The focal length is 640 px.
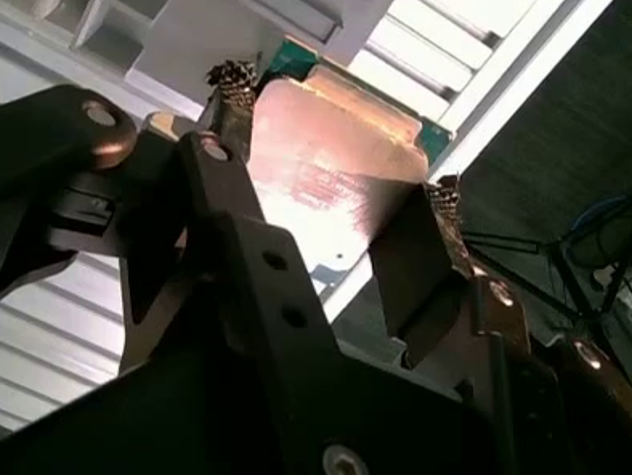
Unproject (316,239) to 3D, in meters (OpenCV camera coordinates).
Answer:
(0.000, 0.000, 0.156)

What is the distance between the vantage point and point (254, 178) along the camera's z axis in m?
0.144

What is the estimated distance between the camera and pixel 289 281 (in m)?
0.085

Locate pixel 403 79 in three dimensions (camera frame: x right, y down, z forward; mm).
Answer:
(53, -96, 384)

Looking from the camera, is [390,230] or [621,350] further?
[621,350]

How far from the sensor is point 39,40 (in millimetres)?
366

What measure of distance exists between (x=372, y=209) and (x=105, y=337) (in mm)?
405

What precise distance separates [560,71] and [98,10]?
1.134 m

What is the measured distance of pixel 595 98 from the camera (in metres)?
1.295

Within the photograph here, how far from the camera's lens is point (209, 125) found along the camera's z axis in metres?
0.125

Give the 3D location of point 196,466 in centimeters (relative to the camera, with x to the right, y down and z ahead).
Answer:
(-1.2, 2.3, 6.4)

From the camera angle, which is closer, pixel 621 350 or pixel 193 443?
pixel 193 443

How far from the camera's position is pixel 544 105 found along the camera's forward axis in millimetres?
1301

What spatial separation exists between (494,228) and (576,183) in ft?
0.647

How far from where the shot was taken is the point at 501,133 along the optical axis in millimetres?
1338

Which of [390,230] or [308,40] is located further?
[308,40]

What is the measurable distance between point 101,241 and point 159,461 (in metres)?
0.051

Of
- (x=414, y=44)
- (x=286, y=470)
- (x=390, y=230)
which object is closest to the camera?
(x=286, y=470)

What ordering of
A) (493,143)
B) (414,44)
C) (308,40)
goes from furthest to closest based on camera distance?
1. (493,143)
2. (414,44)
3. (308,40)

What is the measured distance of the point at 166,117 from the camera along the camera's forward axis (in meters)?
0.122

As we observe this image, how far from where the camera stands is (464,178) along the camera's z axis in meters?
1.396

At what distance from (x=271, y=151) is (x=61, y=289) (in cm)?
38.5

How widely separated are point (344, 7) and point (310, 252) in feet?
0.767
